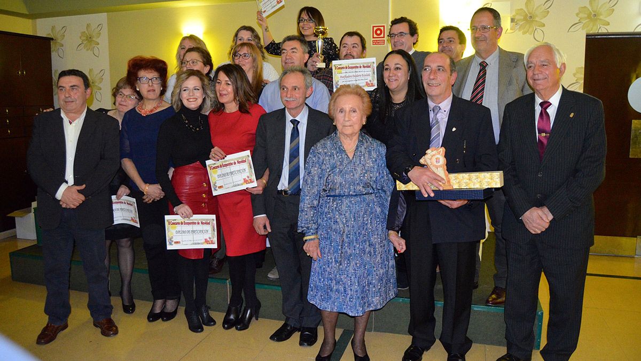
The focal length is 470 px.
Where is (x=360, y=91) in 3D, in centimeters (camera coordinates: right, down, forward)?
(24, -53, 282)

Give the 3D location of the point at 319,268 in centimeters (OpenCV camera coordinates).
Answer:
(-1, 53, 286)

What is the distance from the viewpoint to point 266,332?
11.6 ft

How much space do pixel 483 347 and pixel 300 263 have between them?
1395 millimetres

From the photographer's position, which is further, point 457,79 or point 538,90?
point 457,79

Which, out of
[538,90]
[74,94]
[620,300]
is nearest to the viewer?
[538,90]

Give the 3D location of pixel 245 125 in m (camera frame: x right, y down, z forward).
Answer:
(-0.54, -0.39, 3.37)

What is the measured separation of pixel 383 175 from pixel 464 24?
3403 millimetres

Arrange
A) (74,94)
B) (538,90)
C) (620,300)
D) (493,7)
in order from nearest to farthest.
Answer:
(538,90) < (74,94) < (620,300) < (493,7)

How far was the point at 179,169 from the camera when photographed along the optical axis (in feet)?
11.0

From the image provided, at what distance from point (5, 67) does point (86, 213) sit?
437cm

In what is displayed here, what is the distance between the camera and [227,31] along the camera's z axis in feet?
21.8

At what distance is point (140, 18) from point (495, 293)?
626 centimetres

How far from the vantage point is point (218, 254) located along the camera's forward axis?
414 centimetres

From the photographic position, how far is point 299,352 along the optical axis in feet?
10.6

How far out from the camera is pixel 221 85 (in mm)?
3297

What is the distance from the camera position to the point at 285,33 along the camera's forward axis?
6.37 metres

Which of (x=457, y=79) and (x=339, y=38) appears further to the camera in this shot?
(x=339, y=38)

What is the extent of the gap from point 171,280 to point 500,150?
2.61 metres

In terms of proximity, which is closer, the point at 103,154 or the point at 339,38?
the point at 103,154

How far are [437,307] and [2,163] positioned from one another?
20.0 feet

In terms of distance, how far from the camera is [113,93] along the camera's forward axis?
405cm

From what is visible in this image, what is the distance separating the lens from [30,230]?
6324 mm
